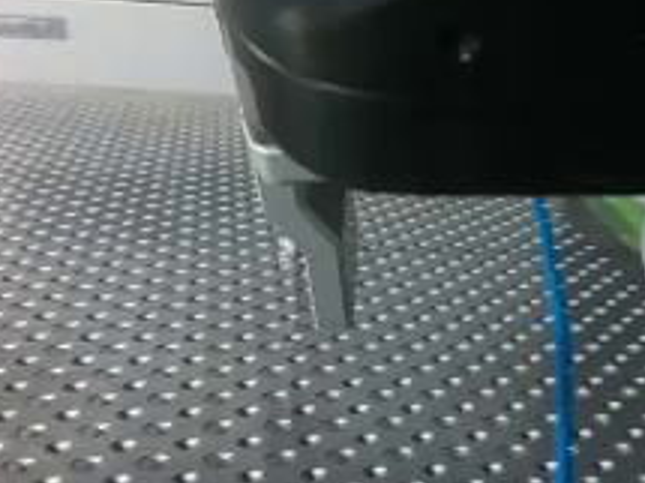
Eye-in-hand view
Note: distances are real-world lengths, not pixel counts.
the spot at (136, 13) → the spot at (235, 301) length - 924 mm.
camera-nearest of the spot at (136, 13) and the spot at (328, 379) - The spot at (328, 379).
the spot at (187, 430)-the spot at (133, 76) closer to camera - The spot at (187, 430).
